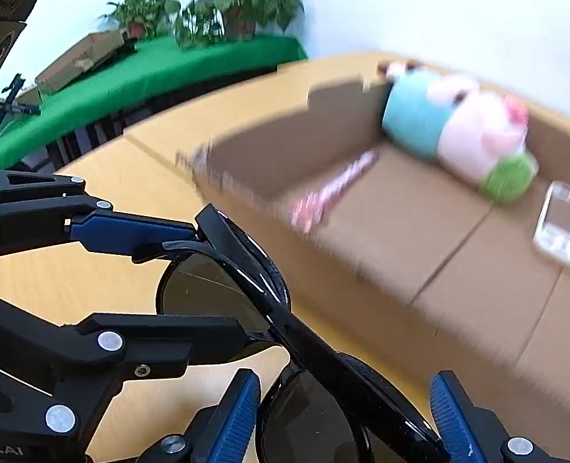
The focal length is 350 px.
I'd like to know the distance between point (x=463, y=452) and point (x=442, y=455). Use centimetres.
1.2 cm

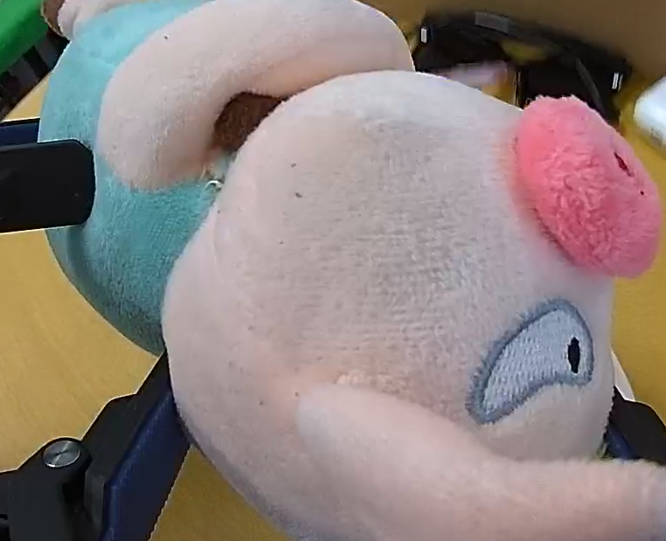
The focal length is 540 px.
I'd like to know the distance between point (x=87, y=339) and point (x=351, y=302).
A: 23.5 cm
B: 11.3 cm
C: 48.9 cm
A

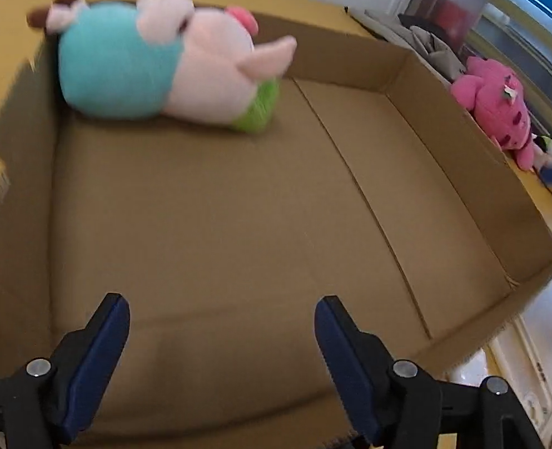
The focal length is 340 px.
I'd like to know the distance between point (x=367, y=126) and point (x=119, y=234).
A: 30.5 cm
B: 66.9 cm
A

